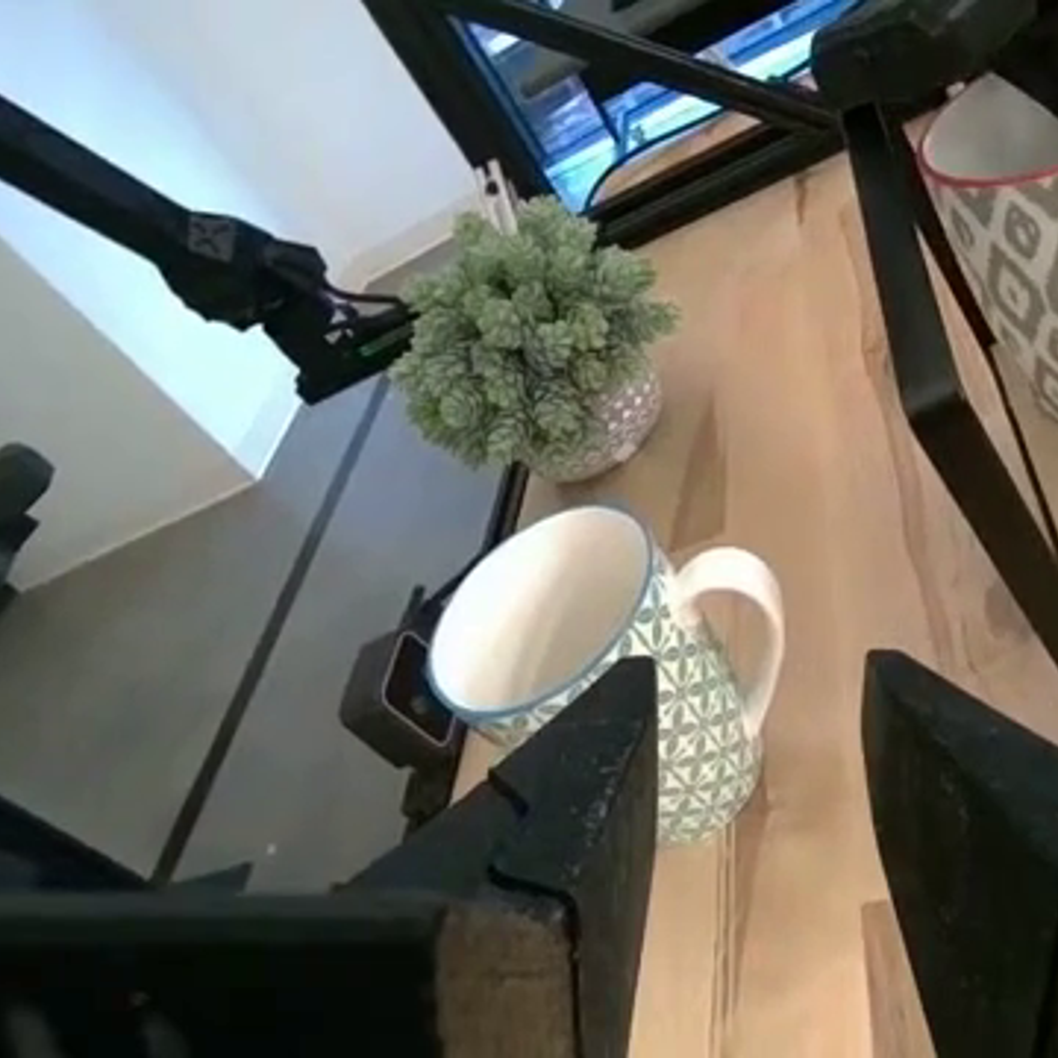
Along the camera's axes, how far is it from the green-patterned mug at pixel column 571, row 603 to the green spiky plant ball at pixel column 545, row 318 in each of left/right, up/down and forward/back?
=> left by 0.024 m / up by 0.128 m / forward by 0.116 m
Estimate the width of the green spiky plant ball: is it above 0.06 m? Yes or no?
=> yes
